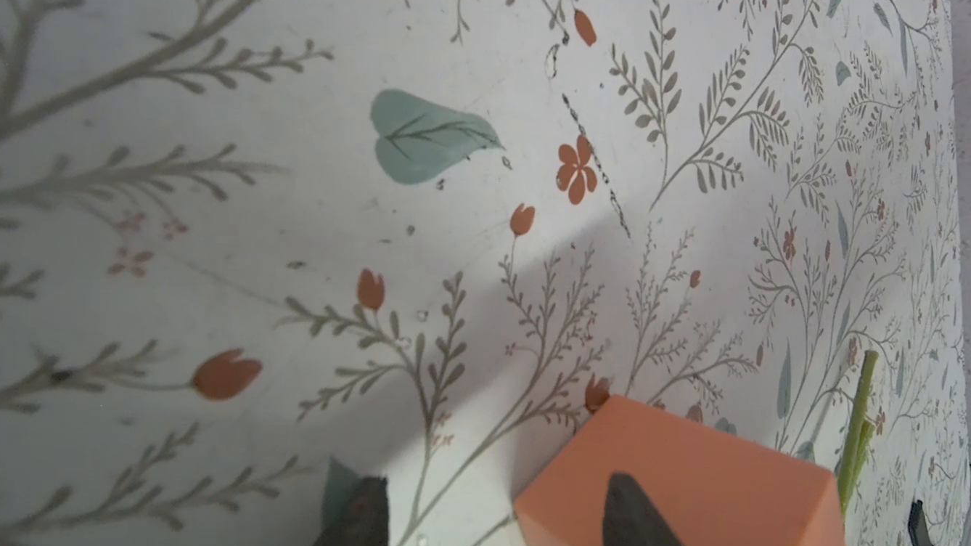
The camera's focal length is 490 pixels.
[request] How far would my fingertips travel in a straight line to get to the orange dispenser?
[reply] 4.5 cm
